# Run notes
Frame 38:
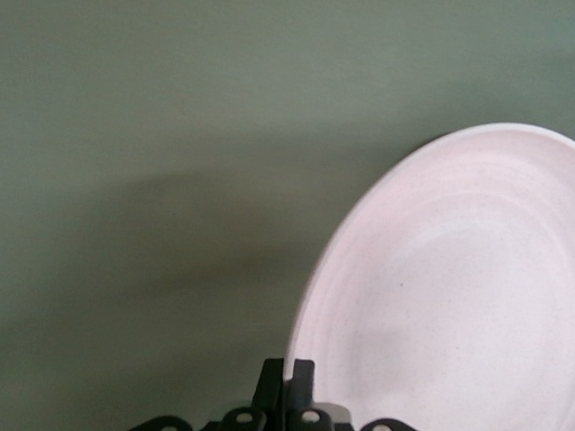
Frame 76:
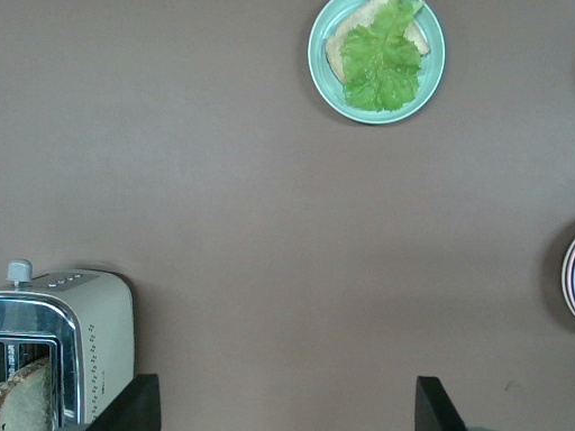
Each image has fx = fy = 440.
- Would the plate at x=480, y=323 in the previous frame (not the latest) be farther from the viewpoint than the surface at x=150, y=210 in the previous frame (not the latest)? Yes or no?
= No
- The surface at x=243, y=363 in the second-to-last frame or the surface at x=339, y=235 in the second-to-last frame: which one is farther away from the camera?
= surface at x=243, y=363 in the second-to-last frame
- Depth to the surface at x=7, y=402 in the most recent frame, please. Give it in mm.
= 487
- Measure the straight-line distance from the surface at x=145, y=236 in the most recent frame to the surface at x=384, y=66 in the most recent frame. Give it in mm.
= 439
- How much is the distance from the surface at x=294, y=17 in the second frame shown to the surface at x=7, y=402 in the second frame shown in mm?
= 620
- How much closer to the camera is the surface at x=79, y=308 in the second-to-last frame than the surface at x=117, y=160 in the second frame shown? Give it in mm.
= 390
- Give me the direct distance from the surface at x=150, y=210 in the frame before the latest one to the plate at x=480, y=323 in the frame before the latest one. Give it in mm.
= 217
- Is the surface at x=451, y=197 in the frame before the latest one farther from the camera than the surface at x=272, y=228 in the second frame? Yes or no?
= No
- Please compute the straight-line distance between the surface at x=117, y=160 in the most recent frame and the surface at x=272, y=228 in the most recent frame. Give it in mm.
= 257
